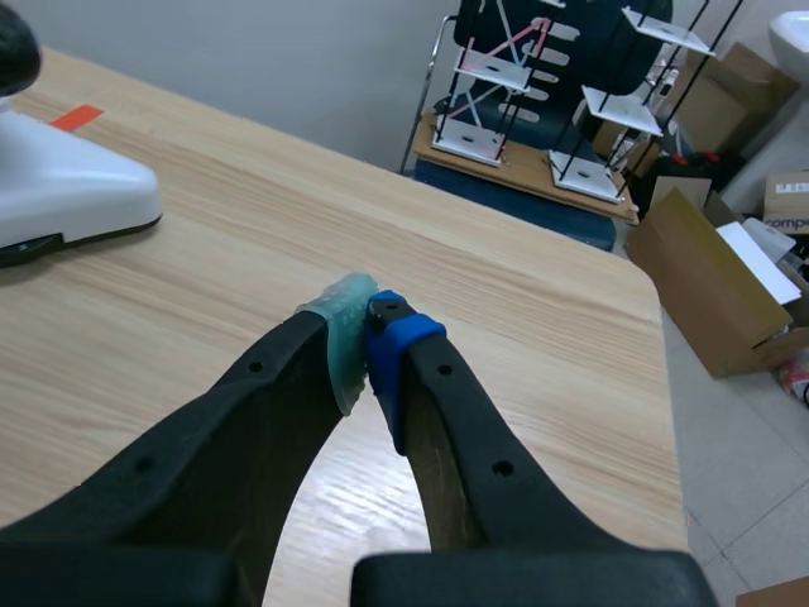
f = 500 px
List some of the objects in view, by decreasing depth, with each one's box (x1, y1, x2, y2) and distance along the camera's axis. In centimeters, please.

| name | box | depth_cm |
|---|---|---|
| open cardboard box | [662, 43, 799, 153] | 155.6 |
| open cardboard box | [627, 190, 809, 377] | 136.6 |
| white paper sheet | [717, 223, 801, 305] | 134.7 |
| dark blue chair | [454, 0, 672, 153] | 111.9 |
| wooden board | [413, 113, 638, 225] | 109.1 |
| white tiered rack | [550, 8, 714, 204] | 106.2 |
| white tiered rack | [432, 0, 552, 166] | 104.5 |
| dark blue chair | [413, 161, 616, 252] | 103.9 |
| orange tape strip | [51, 105, 104, 132] | 43.1 |
| white plastic device | [0, 99, 162, 249] | 30.3 |
| wooden board | [0, 52, 686, 607] | 29.4 |

